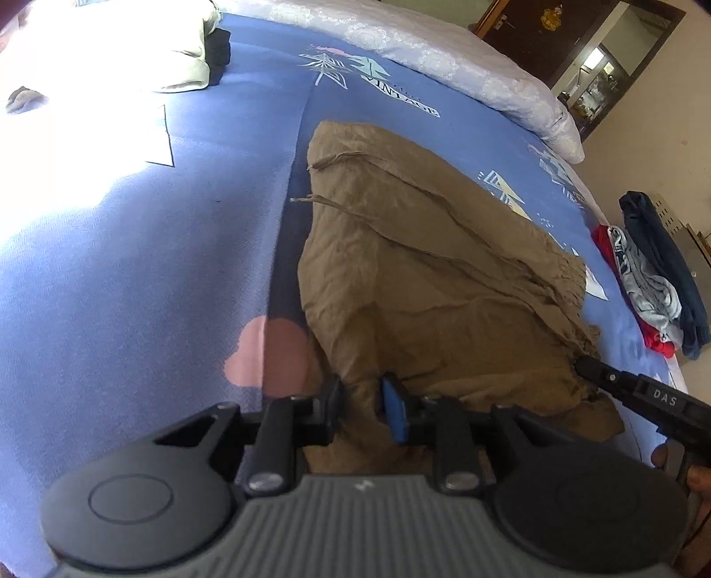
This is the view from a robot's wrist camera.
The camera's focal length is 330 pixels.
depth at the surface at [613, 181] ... 60 in
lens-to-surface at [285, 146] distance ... 11 in
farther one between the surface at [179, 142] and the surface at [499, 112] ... The surface at [499, 112]
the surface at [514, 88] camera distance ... 29 in
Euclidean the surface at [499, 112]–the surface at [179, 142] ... 36 in
